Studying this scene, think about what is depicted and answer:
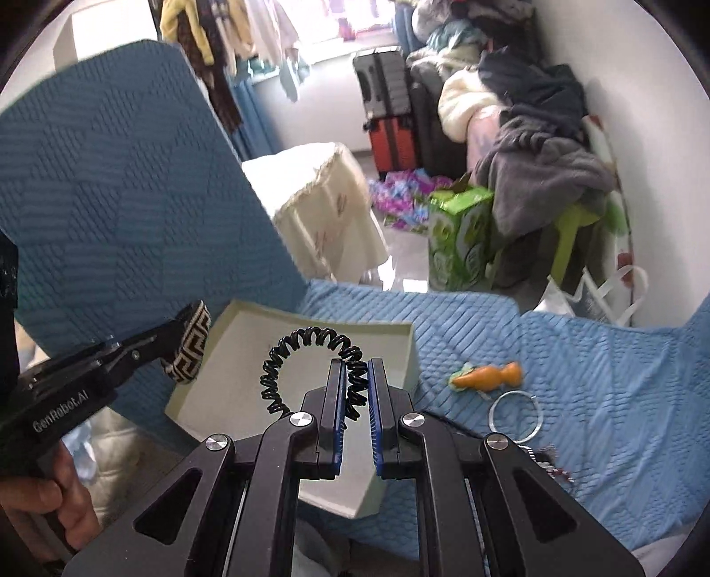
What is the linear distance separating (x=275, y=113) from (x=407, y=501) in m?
2.544

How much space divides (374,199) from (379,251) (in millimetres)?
546

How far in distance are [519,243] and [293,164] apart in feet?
2.260

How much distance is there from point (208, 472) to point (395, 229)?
1264mm

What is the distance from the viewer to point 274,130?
201.5 cm

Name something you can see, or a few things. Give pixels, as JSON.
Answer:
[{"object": "black coiled band", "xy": [306, 340]}, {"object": "silver hoop", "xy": [517, 417]}]

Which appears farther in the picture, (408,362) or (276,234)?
(276,234)

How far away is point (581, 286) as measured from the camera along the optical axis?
49.2 cm

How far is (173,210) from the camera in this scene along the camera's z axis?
255 millimetres

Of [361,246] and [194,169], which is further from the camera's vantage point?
[361,246]

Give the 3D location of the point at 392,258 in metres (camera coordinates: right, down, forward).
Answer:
(0.165, -0.158, 1.122)

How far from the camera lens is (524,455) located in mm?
57

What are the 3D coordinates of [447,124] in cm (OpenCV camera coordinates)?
(39.5, -71.6, 92.7)

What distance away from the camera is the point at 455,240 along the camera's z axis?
71.3 cm

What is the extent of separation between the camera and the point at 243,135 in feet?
6.071

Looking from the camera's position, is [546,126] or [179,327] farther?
[546,126]

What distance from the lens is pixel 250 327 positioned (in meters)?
0.362

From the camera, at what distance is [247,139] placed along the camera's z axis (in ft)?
6.161
